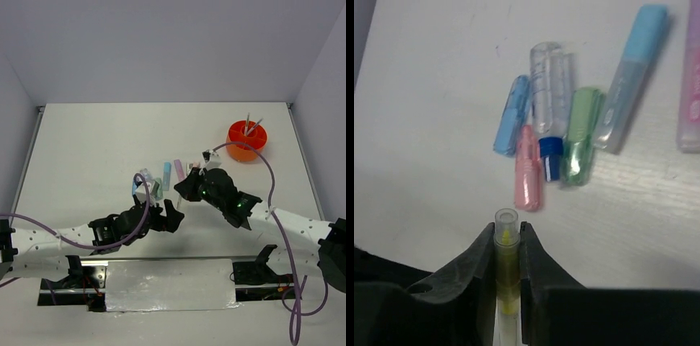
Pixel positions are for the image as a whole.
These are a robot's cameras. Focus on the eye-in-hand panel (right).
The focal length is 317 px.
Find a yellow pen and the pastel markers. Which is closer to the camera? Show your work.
Yellow pen: at (506, 227), depth ≈ 12.4 cm
Pastel markers: at (583, 145), depth ≈ 27.2 cm
Depths: 12.4 < 27.2
Closer: yellow pen
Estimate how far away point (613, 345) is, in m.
0.03
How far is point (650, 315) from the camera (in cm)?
3.2
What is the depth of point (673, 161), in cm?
23.4
